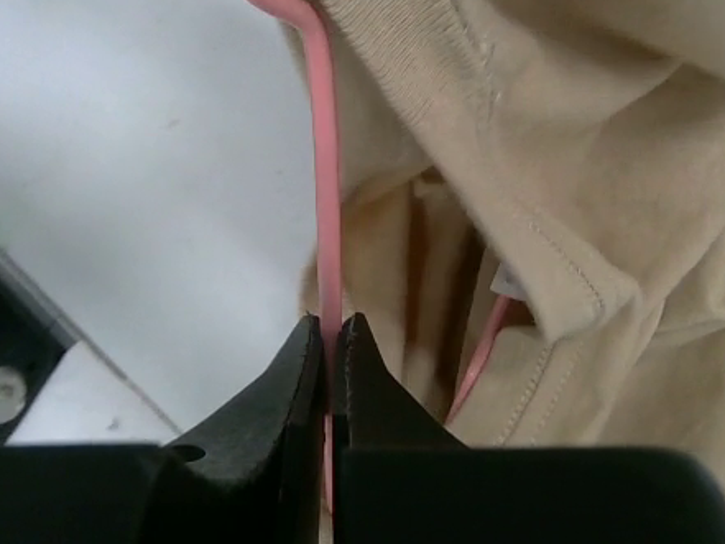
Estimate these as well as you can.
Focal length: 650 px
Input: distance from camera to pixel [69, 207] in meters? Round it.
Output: ~0.36 m
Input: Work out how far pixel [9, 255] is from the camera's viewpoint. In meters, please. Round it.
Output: ~0.37 m
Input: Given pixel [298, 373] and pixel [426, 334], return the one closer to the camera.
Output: pixel [298, 373]
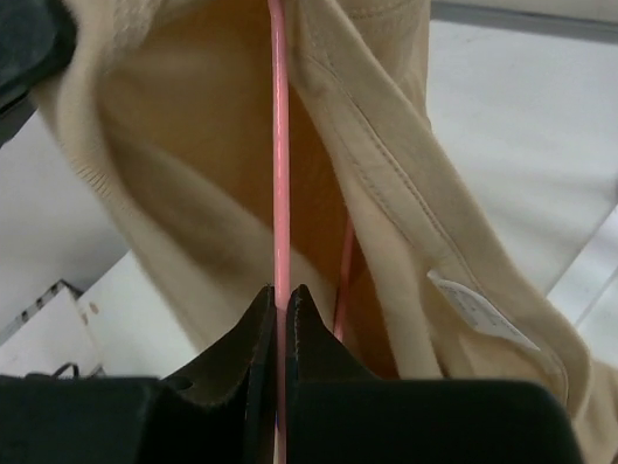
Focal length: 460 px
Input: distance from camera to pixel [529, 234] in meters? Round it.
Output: ~0.45 m
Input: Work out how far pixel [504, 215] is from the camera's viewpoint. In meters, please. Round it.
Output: ~0.47 m
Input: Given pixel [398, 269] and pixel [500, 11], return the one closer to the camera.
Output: pixel [398, 269]
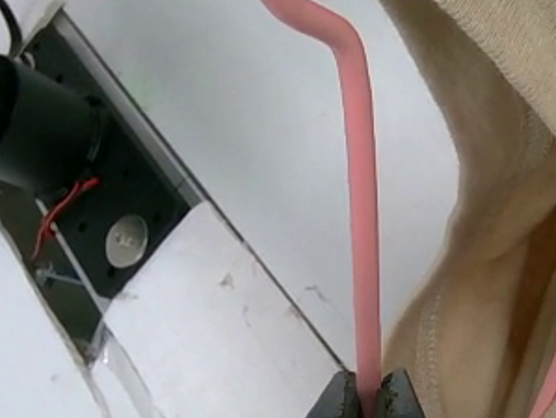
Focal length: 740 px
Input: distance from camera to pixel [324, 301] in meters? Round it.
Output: ~0.34 m
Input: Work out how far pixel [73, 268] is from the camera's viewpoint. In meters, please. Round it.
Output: ~0.45 m
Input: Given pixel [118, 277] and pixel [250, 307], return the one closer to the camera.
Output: pixel [250, 307]
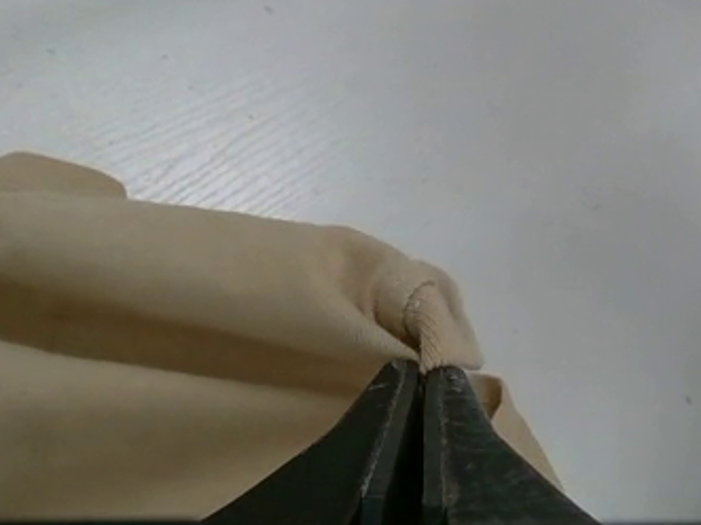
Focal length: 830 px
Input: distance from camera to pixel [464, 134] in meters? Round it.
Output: ~0.42 m
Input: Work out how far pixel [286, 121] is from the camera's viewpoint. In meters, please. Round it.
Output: ~0.39 m
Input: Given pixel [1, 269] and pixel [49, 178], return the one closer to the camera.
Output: pixel [1, 269]
